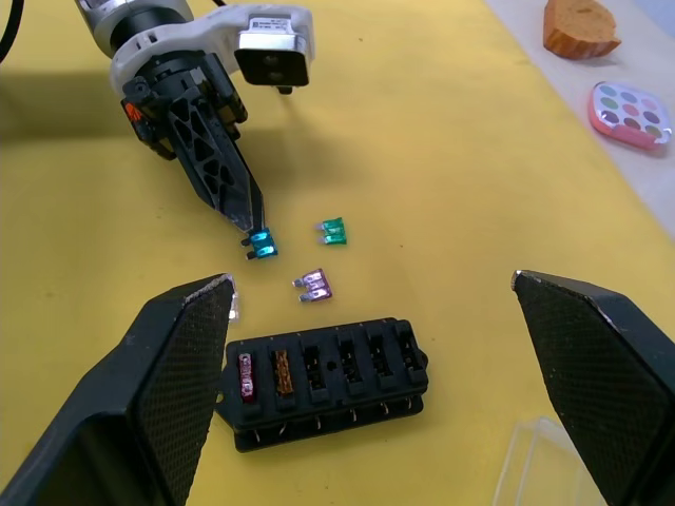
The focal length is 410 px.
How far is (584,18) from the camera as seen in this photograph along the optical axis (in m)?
0.471

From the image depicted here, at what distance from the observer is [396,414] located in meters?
0.198

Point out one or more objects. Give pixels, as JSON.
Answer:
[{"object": "clear cover", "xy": [538, 454]}]

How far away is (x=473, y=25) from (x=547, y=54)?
0.099 metres

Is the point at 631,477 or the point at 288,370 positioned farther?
the point at 288,370

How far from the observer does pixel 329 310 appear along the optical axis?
23.5 centimetres

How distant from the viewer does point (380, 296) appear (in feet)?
0.806

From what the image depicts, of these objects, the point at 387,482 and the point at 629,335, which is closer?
the point at 629,335

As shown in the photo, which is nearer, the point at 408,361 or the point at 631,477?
the point at 631,477

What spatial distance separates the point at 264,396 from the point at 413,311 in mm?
104

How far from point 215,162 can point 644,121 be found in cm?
40.9

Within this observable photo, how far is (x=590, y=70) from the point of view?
45.5 cm

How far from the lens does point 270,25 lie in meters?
0.223

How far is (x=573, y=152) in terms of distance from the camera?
35.4 cm

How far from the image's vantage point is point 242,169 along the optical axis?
228 mm

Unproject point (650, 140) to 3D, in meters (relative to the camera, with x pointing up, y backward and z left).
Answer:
(0.102, -0.397, -0.293)

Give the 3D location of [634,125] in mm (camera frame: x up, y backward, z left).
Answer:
(117, -399, -279)

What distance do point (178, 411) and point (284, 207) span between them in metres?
0.204
